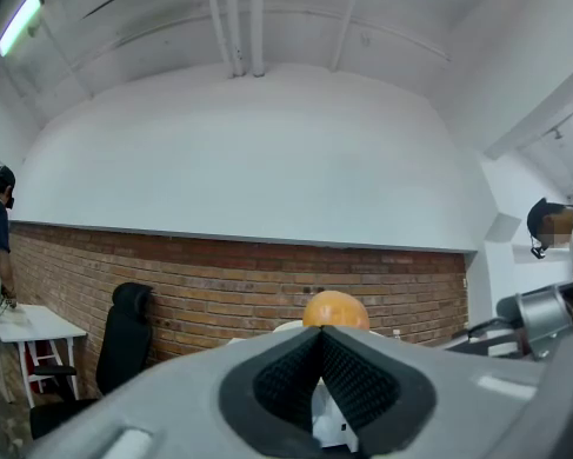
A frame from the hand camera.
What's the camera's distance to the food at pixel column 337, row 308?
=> 156mm
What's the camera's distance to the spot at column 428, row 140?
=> 1062mm
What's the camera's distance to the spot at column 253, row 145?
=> 1007mm
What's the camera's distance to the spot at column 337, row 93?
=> 1196mm
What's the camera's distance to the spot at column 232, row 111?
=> 1116mm
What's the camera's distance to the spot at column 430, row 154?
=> 1011mm
